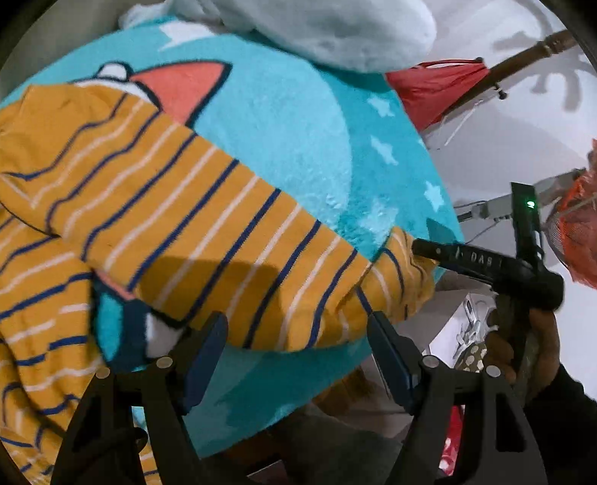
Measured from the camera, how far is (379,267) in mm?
213

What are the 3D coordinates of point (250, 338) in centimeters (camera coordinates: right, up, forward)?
(-3.4, -6.7, 15.1)

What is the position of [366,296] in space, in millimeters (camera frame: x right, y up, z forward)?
(60, -47, 196)

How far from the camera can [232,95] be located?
0.20 meters

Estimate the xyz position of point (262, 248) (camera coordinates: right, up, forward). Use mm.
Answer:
(-26, -4, 169)

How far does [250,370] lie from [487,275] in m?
0.23

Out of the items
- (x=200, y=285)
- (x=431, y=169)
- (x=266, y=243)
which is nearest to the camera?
(x=200, y=285)

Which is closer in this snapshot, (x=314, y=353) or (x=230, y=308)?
(x=230, y=308)

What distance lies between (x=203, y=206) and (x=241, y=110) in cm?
11.3

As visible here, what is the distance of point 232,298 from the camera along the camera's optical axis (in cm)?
15.1

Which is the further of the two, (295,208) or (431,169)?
(431,169)

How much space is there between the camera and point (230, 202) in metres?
0.16

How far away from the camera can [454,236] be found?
0.33m

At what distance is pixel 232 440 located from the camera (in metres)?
0.14

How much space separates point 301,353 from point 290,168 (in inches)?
6.48

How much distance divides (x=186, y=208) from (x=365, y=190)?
0.583 feet

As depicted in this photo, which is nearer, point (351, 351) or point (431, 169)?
point (351, 351)

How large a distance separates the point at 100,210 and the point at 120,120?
0.08 meters

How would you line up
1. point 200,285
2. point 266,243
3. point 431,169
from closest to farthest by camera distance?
point 200,285
point 266,243
point 431,169

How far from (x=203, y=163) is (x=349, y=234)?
0.14 meters

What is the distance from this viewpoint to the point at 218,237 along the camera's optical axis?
0.15 metres

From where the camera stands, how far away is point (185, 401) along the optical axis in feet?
0.20

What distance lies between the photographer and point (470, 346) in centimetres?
67.2
